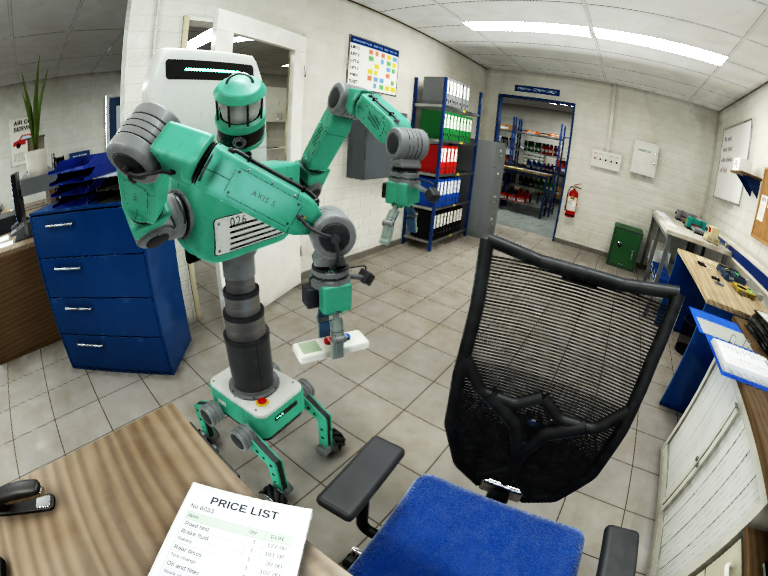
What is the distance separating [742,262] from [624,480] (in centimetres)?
220.8

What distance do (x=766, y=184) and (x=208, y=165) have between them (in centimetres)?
352.0

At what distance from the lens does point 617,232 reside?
4074 mm

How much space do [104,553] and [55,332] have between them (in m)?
2.439

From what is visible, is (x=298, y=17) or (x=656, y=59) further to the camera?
(x=656, y=59)

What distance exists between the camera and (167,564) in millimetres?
344

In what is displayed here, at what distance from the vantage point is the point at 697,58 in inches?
71.07

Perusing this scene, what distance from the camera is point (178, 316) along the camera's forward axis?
6.299 feet

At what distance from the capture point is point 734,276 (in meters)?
1.744

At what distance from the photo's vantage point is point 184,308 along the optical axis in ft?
6.651

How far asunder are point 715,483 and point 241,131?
182.6 cm

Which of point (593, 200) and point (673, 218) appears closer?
point (673, 218)

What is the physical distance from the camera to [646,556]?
89.5 cm

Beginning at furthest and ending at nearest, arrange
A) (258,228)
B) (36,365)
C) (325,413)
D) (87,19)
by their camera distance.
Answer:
(87,19) > (36,365) > (325,413) > (258,228)

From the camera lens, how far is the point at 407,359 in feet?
7.098

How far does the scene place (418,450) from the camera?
59.63 inches

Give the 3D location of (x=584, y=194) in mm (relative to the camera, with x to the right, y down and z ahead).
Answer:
(2882, -1344, 4540)

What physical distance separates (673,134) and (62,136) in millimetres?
8748

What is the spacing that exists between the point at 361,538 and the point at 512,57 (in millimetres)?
5019

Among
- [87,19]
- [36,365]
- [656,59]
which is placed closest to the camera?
[36,365]

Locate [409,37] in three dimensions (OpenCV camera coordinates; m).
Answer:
(0.268, -2.636, 3.175)

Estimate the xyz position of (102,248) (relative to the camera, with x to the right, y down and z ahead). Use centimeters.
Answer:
(-141.3, -19.8, 142.7)

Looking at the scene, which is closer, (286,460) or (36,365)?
(286,460)
